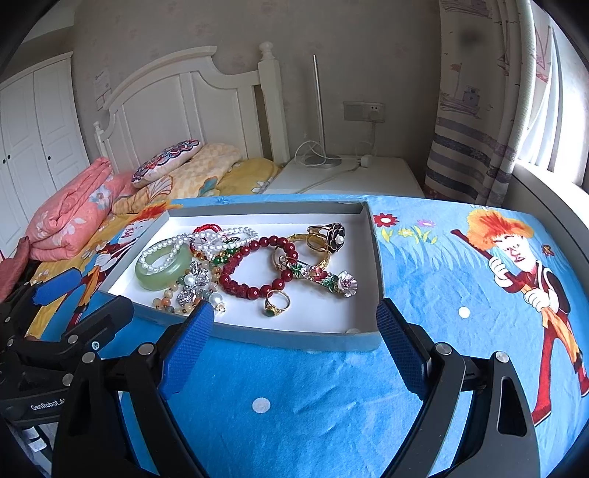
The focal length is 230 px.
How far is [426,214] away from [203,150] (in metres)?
0.949

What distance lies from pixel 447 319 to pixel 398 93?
3.034ft

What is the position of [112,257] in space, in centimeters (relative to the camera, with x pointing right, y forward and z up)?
(-30.0, 28.1, -2.4)

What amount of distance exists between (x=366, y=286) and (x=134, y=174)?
1089mm

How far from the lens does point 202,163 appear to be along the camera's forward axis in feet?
2.758

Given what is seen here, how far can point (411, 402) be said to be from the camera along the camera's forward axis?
0.111 m

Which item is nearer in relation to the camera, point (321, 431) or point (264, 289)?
point (321, 431)

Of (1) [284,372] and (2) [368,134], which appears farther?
(2) [368,134]

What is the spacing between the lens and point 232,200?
0.367 m

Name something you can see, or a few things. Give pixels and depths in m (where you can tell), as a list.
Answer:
- green jade bangle (162, 275)
- silver brooch (193, 281): 0.203 m
- dark red bead bracelet (257, 266)
- green-stone ring (276, 303)
- shallow white tray (364, 227): 0.242 m
- pearl strand (163, 253)

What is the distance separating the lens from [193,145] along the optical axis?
87.3cm

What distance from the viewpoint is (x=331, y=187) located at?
2.245 ft

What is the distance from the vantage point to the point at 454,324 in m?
0.151

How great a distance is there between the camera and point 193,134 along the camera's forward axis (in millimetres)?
1002

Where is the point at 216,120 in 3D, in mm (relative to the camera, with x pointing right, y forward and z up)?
(-384, 933, 595)

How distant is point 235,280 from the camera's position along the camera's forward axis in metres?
0.220

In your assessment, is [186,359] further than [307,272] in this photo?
No

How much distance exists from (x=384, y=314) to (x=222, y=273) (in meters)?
0.163
